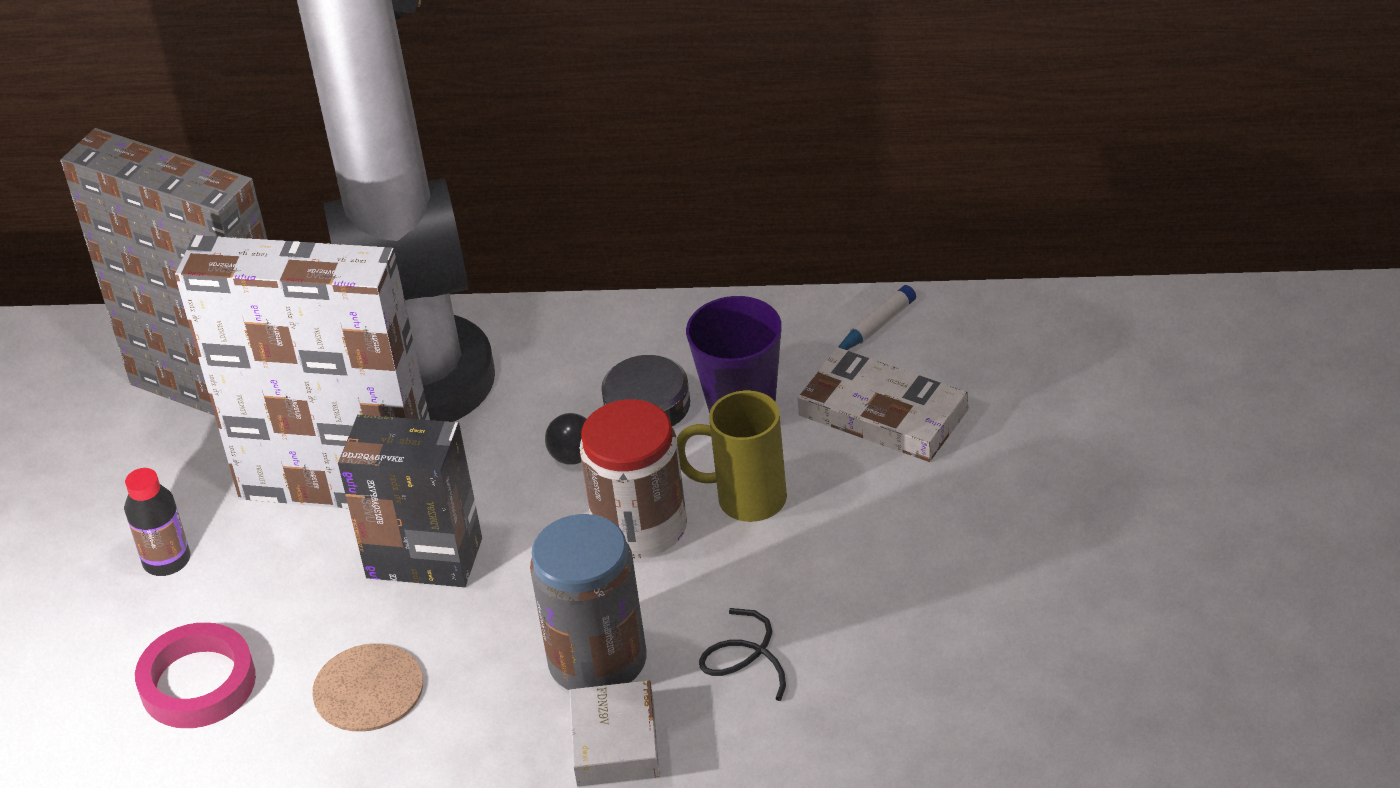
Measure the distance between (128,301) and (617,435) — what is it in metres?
0.540

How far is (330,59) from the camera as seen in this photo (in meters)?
2.524

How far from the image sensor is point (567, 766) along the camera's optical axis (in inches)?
96.48

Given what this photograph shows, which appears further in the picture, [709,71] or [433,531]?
[709,71]

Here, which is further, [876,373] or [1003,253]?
[1003,253]

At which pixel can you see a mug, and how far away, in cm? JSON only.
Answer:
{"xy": [743, 455], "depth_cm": 258.3}

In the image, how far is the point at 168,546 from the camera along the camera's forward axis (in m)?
2.635

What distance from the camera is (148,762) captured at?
2494mm

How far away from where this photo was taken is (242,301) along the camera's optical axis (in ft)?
8.298

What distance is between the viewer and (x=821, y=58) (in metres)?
2.997

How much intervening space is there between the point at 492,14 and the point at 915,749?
0.985 m

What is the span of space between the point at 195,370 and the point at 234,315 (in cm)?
24.7

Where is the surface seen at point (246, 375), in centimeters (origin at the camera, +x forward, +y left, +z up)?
(259.7, 41.9, 1.7)

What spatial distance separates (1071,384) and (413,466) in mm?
663

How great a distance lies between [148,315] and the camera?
108.33 inches

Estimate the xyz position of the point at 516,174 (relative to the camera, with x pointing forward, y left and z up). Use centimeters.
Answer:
(313.1, 20.5, 24.5)

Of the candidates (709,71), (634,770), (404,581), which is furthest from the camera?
(709,71)

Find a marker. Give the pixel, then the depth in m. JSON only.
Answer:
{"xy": [879, 317], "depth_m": 2.809}

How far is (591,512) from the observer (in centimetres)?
261.0
